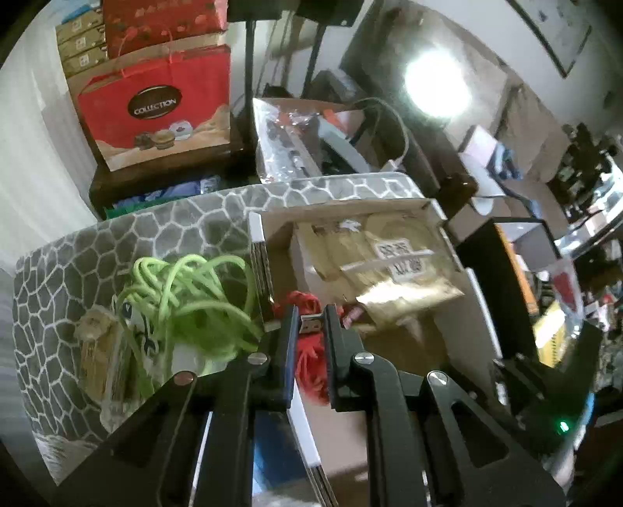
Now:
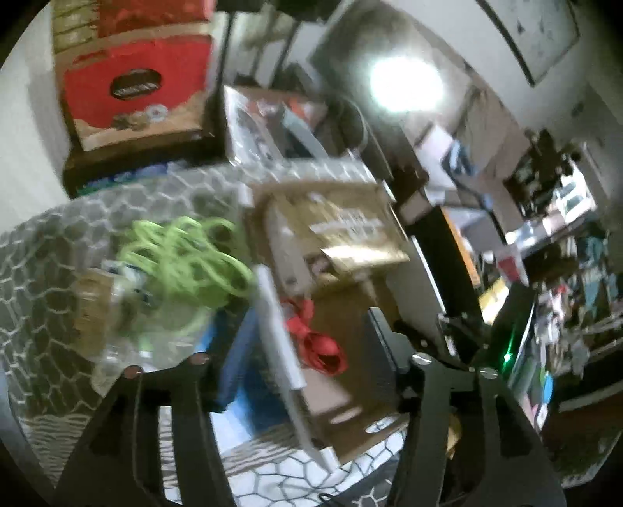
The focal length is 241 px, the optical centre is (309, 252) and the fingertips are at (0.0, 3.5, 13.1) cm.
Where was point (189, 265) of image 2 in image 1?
[192, 312]
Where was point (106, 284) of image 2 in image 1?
[107, 325]
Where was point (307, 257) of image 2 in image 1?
[337, 305]
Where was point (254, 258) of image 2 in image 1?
[268, 305]
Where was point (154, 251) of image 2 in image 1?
[152, 295]
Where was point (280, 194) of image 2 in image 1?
[304, 222]
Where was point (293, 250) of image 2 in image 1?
[319, 296]
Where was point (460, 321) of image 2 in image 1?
[515, 365]
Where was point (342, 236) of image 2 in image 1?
[382, 275]
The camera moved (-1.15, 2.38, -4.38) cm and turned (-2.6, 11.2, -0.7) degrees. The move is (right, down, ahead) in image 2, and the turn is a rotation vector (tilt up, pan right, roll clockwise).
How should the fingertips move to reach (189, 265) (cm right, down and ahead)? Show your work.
Match in image 1: (192, 312)
Lens distortion: large, but it mostly cancels out here
Without the rotation = (192, 312) rotated by (2.6, -11.2, 0.7) degrees = (128, 305)
Disparity in x = 128 − 189 = -61 px
Pixels from centre = 128 − 309 = -181 px
Depth = (focal length × move right − pixels from centre × move ahead) ÷ disparity = (241 × (-1.15) − (-181) × (-4.38)) ÷ (-61) = (-277.15 − 792.78) ÷ (-61) = -1069.93 ÷ (-61) = 17.5 cm
Right of the camera ≈ -9.5 cm
Down from the camera ≈ 1.0 cm
Offset = (right, down, depth) − fingertips = (-9.5, 1.0, 17.5) − (0.0, 3.5, 13.1) = (-9.5, -2.5, 4.4) cm
Would the fingertips close on that exact spot? no
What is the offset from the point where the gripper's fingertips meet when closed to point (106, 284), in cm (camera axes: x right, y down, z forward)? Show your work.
Match in image 1: (107, 325)
Lens distortion: too large to triangulate
Depth by eye ≈ 14.6 cm
Right of the camera ≈ -16.9 cm
Down from the camera ≈ 2.7 cm
Offset = (right, down, depth) − fingertips = (-16.9, 2.7, 14.6) − (0.0, 3.5, 13.1) = (-16.9, -0.8, 1.5) cm
Would the fingertips close on that exact spot? no
